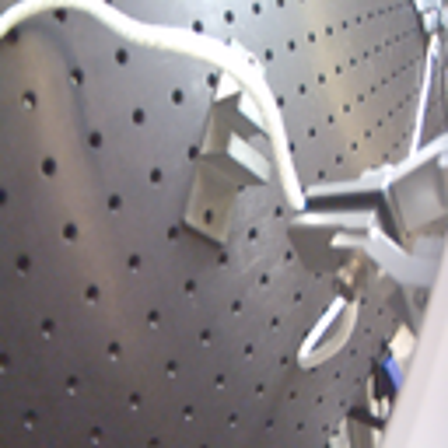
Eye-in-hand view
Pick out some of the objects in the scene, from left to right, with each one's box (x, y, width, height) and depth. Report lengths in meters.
1. gray metal bracket: [186, 74, 84, 171], 0.187 m
2. blue plastic part: [382, 357, 20, 42], 0.304 m

